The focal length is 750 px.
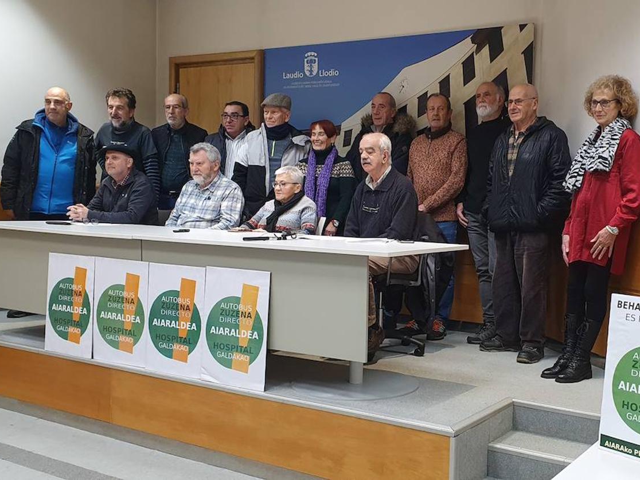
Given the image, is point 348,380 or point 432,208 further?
point 432,208

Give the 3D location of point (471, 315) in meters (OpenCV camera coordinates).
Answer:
(1.02, 0.51, 5.06)

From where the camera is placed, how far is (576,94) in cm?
440

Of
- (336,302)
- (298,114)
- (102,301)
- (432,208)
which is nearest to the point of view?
(336,302)

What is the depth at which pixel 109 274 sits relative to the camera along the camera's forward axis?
375 cm

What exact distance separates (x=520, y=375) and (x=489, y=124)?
1.72m

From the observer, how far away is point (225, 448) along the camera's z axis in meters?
3.29

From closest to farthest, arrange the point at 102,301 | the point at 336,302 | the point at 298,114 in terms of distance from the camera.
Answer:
1. the point at 336,302
2. the point at 102,301
3. the point at 298,114

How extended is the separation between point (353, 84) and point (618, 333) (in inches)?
166

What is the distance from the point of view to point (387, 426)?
9.38ft

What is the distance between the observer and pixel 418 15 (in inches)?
211

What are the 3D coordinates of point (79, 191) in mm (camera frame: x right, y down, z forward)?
(-1751, -351, 5466)

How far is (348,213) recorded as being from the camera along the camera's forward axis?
4379mm

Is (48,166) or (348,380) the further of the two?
(48,166)

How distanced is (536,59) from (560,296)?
1553mm

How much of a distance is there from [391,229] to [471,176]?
2.92ft

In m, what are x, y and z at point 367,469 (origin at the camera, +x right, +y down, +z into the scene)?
(0.18, 0.89, 2.90)

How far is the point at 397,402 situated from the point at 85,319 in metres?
1.70

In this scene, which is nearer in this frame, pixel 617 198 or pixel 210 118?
pixel 617 198

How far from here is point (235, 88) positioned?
6.34m

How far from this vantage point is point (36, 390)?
3994 millimetres

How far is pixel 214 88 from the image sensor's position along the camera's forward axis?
21.3 ft

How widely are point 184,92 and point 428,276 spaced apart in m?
3.34
